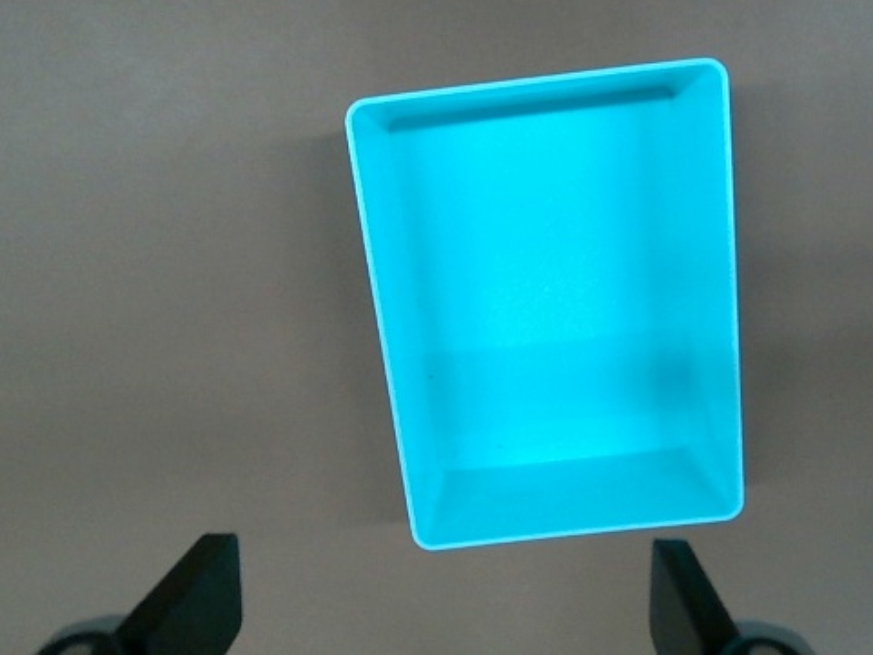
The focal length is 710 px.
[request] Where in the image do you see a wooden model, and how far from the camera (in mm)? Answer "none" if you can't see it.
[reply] none
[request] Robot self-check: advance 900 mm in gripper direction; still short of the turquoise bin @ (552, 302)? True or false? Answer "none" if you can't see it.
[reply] false
